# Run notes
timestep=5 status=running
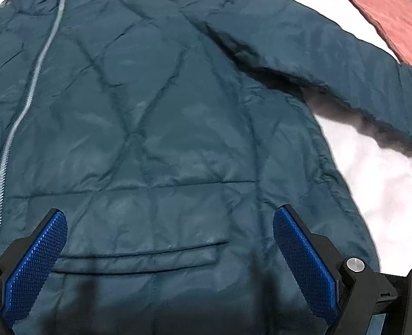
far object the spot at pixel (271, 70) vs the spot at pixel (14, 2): the spot at pixel (14, 2)
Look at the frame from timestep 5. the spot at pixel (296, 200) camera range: 180 millimeters
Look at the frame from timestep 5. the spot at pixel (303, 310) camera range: 138 millimeters
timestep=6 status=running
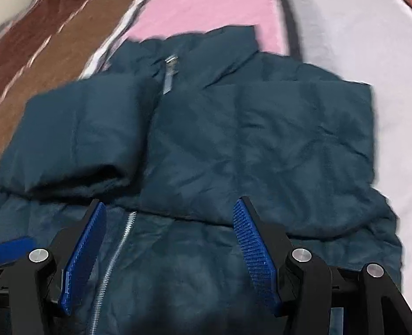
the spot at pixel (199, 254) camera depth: 232 millimeters
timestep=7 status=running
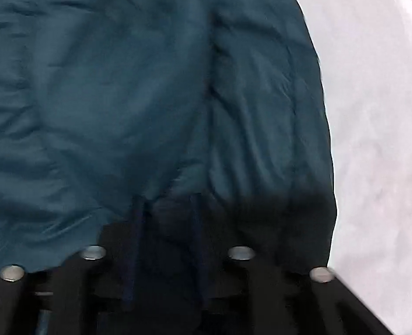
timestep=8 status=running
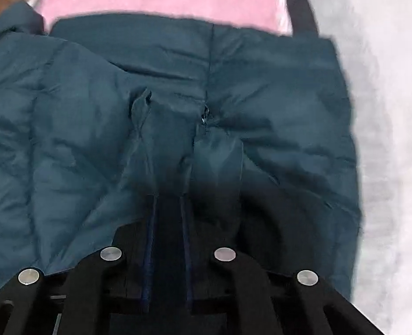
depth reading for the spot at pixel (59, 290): 64 millimeters
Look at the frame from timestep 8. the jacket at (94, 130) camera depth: 139 millimeters
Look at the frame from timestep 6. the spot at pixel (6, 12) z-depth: 847 millimeters
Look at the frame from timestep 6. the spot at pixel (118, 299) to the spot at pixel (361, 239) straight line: 226 millimeters
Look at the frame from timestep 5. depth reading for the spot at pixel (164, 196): 170 millimeters
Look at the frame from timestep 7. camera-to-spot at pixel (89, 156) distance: 120 millimeters
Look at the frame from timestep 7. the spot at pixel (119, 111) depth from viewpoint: 117 millimeters
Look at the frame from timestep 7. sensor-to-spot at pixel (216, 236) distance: 89 millimeters
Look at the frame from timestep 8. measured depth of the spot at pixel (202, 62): 160 millimeters
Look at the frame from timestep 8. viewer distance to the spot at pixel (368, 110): 187 millimeters
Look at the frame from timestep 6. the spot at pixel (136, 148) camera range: 273 millimeters
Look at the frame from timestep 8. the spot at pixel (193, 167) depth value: 138 millimeters
